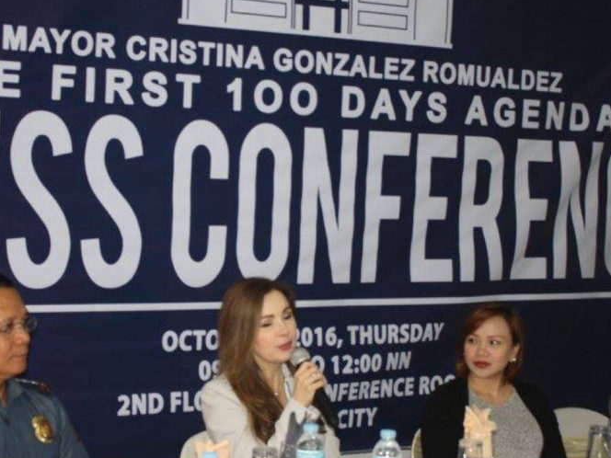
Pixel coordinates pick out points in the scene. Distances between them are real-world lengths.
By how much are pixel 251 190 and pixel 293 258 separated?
31 cm

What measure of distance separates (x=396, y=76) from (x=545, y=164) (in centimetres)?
81

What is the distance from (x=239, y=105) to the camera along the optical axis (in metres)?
3.99

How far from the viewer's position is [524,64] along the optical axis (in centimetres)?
462

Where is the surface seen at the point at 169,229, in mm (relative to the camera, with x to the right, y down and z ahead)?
(-480, 1, 3876)

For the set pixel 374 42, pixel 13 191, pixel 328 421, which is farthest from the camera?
pixel 374 42

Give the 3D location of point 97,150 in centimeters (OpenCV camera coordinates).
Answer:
(-71, -27, 373)

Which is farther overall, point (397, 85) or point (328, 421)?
point (397, 85)

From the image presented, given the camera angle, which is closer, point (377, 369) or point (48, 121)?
point (48, 121)

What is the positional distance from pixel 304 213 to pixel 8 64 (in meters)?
1.21

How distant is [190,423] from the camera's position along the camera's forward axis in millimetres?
3956

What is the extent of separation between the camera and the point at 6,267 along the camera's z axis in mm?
3589

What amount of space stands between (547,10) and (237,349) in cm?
235

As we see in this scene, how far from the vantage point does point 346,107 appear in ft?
13.8

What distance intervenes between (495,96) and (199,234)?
4.68 feet

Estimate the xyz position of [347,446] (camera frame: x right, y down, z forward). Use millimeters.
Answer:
(163, 846, 4277)

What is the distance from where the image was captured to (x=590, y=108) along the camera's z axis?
15.7 ft

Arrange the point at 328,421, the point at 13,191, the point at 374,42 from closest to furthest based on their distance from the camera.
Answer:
the point at 328,421
the point at 13,191
the point at 374,42

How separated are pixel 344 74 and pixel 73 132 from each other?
1.10m

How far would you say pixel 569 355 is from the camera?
4746 mm

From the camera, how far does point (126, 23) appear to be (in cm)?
377

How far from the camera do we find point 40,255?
3.64 m

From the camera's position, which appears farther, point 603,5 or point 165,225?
point 603,5
